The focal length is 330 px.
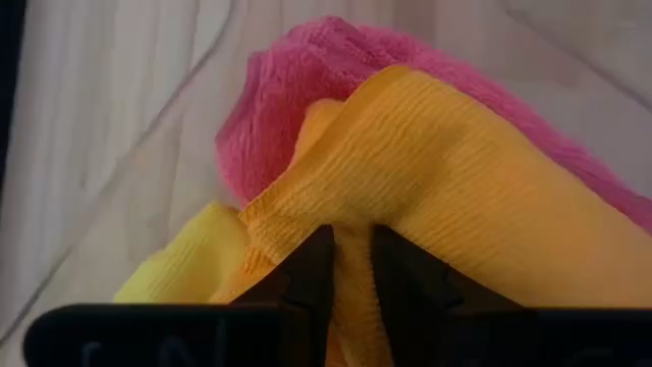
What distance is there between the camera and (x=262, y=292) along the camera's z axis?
0.207ft

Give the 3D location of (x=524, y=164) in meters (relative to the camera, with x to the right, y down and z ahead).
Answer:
(0.054, -0.006, 0.091)

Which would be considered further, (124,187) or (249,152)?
(124,187)

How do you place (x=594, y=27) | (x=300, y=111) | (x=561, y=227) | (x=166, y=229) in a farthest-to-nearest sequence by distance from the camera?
(x=166, y=229), (x=594, y=27), (x=300, y=111), (x=561, y=227)

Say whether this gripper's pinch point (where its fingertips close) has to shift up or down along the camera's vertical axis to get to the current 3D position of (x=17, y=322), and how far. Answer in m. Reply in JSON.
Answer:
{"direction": "down", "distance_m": 0.064}

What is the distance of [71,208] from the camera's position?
194 mm

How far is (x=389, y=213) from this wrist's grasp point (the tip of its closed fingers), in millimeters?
19

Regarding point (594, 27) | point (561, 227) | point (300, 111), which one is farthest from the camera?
point (594, 27)

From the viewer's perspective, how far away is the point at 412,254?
8.2 cm

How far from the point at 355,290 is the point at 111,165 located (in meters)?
0.168

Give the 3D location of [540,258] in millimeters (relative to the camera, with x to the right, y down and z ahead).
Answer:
(56, 19, 86)

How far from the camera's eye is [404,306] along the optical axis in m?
0.076

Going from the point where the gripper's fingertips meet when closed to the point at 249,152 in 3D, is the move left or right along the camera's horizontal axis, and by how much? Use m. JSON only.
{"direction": "left", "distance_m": 0.039}

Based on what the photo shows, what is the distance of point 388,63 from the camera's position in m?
0.118

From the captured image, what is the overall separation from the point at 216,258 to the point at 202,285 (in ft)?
0.034

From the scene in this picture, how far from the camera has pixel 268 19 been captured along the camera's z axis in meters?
0.174

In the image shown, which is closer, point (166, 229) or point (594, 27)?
point (594, 27)

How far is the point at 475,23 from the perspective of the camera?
0.154 meters

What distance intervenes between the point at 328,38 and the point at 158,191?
12.8 cm

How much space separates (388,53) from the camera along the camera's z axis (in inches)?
4.66

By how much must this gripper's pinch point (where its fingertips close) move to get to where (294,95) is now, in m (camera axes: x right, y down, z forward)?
(-0.022, -0.052, 0.009)

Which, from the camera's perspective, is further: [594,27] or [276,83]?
[594,27]

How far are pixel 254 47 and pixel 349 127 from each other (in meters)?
0.107

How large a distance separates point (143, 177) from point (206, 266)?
0.319 feet

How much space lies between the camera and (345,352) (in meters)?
0.092

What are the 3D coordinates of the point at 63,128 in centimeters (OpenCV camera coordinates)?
(-15.9, -3.4, 19.5)

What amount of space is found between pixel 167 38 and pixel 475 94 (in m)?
0.166
